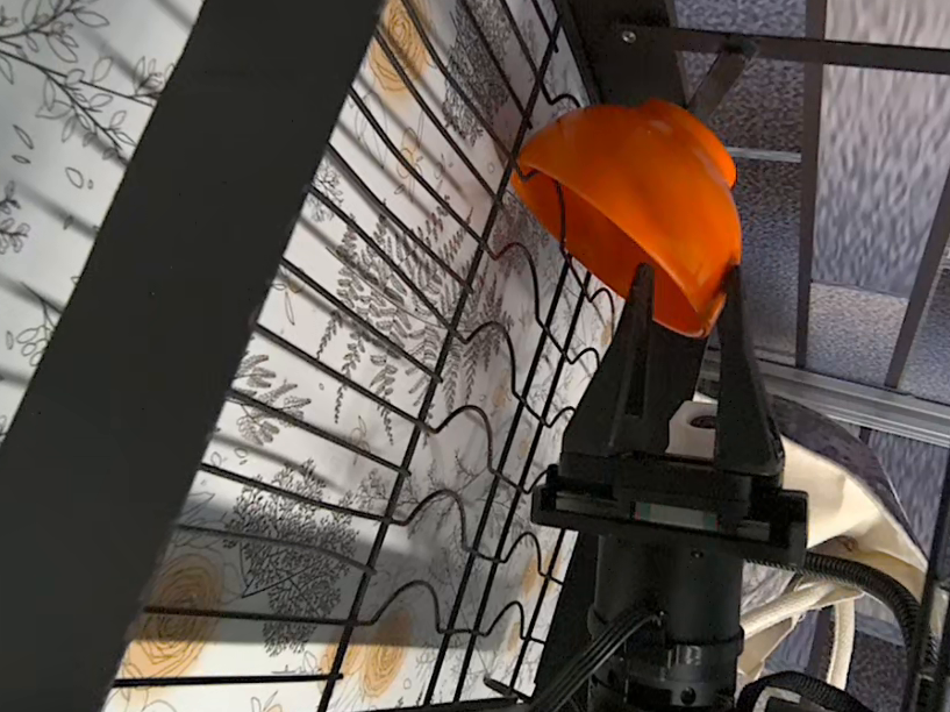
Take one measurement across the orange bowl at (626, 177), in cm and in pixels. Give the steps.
Physical span ≈ 8.5 cm
Edge pixels: (556, 121), (728, 268)
Span in pixels = √((728 − 556)² + (268 − 121)²) = 226 px
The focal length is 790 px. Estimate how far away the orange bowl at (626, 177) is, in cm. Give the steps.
Depth = focal length × physical span / span in pixels = 790 × 8.5 / 226 = 29.7 cm
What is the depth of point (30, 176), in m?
0.17
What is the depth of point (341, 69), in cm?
15.0
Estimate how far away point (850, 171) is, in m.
0.54
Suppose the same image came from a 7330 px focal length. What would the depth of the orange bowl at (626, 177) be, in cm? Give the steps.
Depth = focal length × physical span / span in pixels = 7330 × 8.5 / 226 = 275.7 cm
